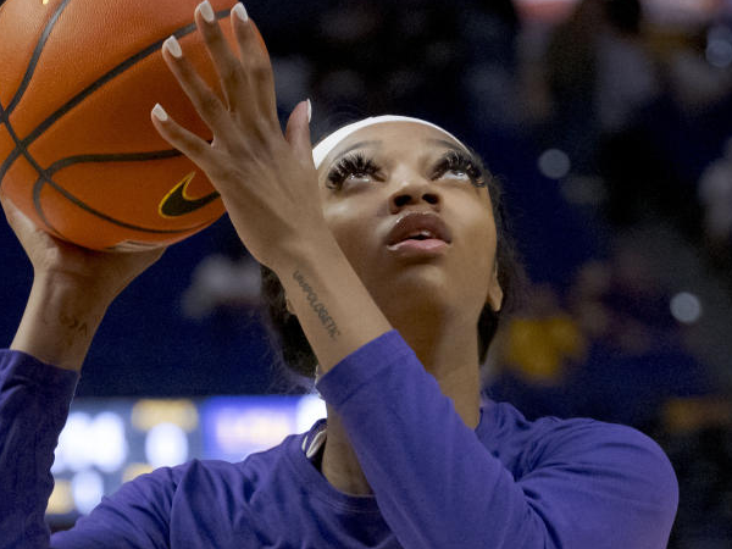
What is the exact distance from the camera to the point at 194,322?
17380 millimetres

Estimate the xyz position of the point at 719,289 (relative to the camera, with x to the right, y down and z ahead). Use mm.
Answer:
(2640, 114, 20143)

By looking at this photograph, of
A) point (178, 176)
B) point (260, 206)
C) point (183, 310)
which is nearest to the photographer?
point (260, 206)

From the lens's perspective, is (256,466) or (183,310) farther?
(183,310)

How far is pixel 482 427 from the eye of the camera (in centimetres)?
384

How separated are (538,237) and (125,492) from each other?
49.7ft

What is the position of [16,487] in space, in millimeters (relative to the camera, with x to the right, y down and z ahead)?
(-451, 275, 3491)

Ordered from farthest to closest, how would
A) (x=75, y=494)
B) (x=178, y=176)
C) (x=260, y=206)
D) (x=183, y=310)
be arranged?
1. (x=183, y=310)
2. (x=75, y=494)
3. (x=178, y=176)
4. (x=260, y=206)

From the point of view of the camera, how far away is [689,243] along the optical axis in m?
20.2

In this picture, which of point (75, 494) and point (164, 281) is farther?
point (164, 281)

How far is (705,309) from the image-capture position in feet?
65.2

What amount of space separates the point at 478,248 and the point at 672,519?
554 millimetres

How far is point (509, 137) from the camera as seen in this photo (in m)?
19.9

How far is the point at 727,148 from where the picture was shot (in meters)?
20.6

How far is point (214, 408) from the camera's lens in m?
15.1

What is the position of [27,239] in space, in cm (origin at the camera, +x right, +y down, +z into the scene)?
(-50, -5, 397)

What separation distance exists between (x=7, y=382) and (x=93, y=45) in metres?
0.47

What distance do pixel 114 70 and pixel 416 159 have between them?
1.87 ft

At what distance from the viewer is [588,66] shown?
2011 centimetres

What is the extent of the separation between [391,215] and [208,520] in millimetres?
513

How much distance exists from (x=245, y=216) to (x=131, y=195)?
0.57 m

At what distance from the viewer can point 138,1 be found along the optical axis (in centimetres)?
359

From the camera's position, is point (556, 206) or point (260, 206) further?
point (556, 206)
